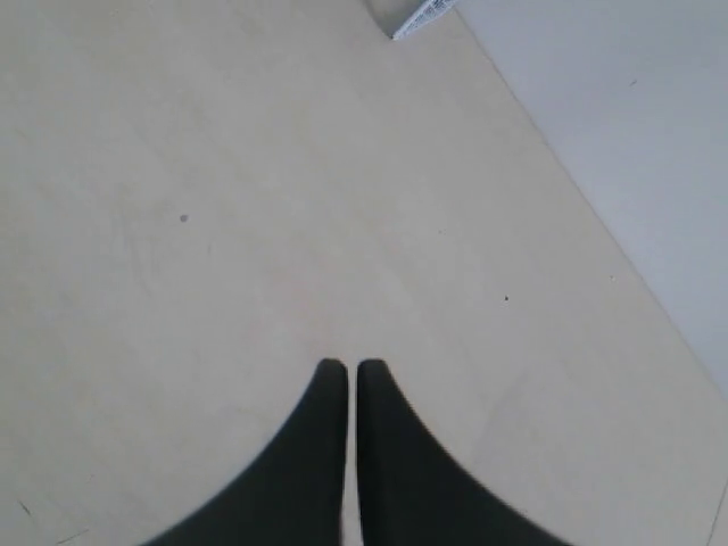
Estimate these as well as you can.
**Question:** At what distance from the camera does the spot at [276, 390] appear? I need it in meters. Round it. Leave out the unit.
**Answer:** 0.34

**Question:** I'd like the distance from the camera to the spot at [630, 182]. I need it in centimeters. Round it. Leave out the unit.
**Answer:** 52

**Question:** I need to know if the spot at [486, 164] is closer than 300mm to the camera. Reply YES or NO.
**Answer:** NO.

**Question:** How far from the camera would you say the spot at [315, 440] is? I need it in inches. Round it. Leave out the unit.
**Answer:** 3

